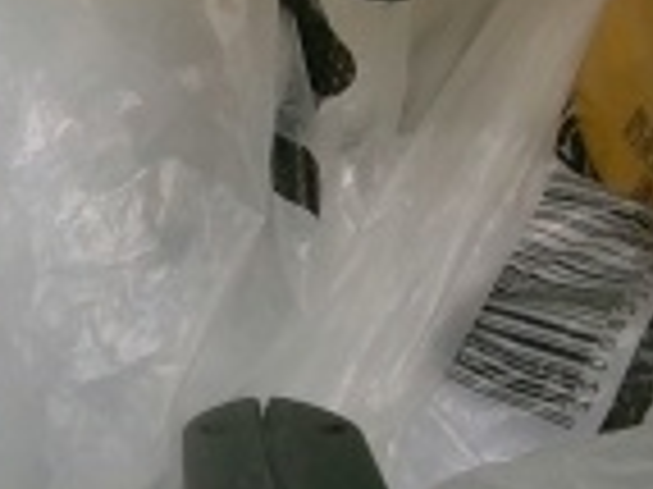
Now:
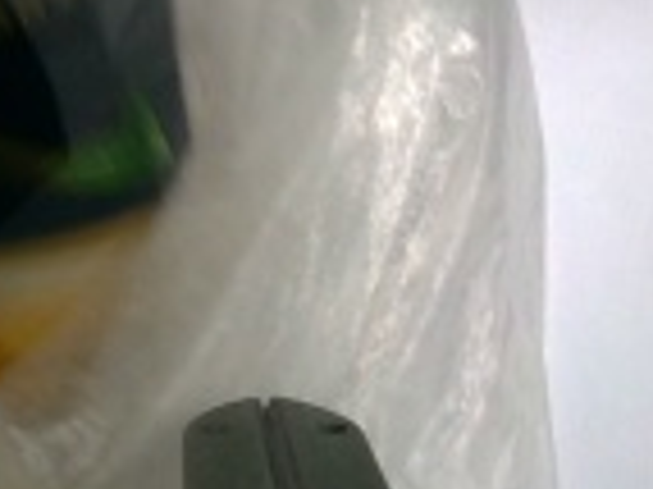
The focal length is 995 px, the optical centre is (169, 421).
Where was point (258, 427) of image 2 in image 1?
on the gripper
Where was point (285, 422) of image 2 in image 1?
on the gripper
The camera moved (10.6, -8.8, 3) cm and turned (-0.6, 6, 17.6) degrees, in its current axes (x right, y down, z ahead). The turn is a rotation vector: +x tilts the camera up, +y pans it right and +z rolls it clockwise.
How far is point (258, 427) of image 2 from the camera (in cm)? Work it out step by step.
Same point in image 1: it moves with the camera, so can't triangulate
Estimated depth ≈ 11.4 cm
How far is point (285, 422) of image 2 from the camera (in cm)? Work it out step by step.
Same point in image 1: it moves with the camera, so can't triangulate
Estimated depth ≈ 11.5 cm
